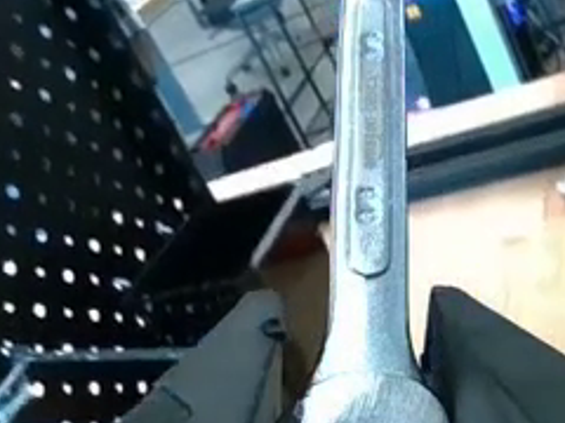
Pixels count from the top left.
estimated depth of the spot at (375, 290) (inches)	4.0
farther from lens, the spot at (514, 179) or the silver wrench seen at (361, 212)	spot at (514, 179)
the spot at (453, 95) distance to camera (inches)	95.9
